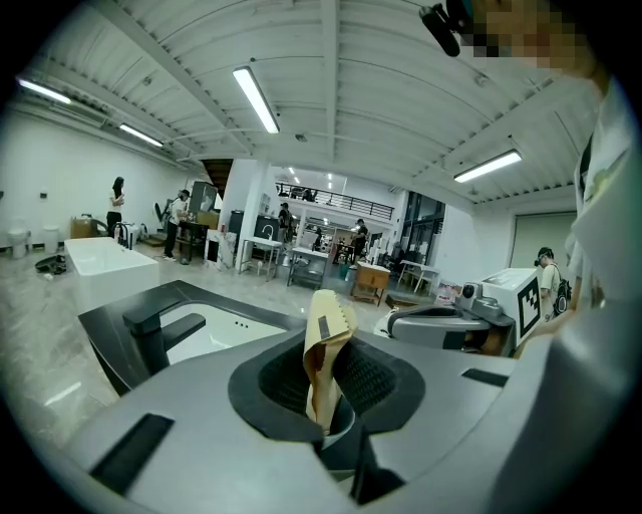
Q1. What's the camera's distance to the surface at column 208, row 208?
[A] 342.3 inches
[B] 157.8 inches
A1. [B]

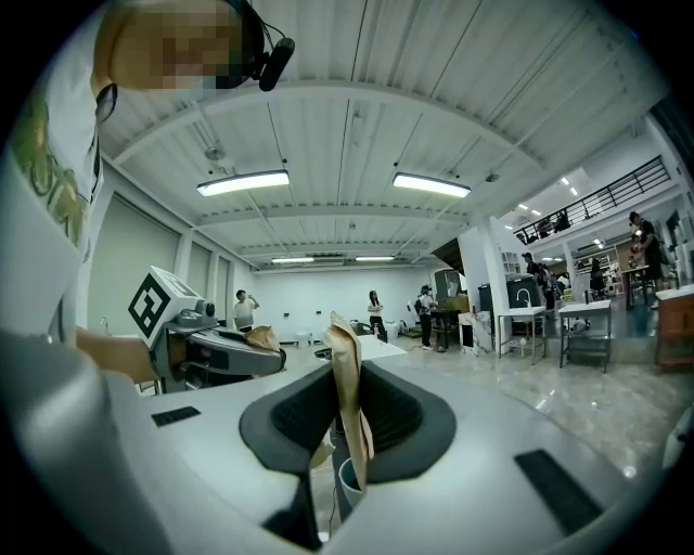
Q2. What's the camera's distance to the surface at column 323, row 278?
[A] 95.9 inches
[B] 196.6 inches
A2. [B]

